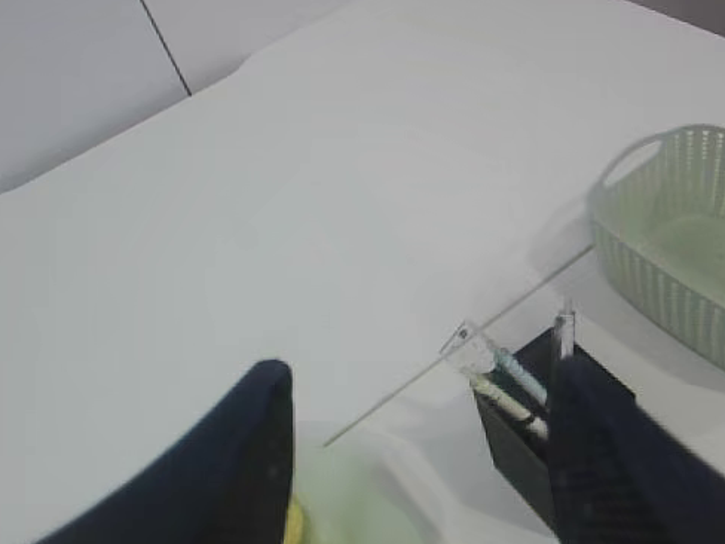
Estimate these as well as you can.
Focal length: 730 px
From the camera, how far is the spot at pixel [496, 98]?
A. 46.4cm
B. 83.0cm
C. 265.9cm
D. 148.6cm
Answer: B.
What's the camera depth reading for the spot at pixel [330, 24]?
A. 356.1cm
B. 659.8cm
C. 103.7cm
D. 192.2cm
Answer: C.
Find the distance between the spot at pixel [580, 497] and the camera.
A. 6.1cm
B. 10.3cm
C. 29.2cm
D. 17.3cm
Answer: B.
Work out how far the spot at pixel [42, 344] is from the camera's viewpoint.
A. 74.7cm
B. 48.5cm
Answer: A.
depth from camera for the spot at pixel [199, 171]
A. 87.4cm
B. 175.8cm
Answer: A.
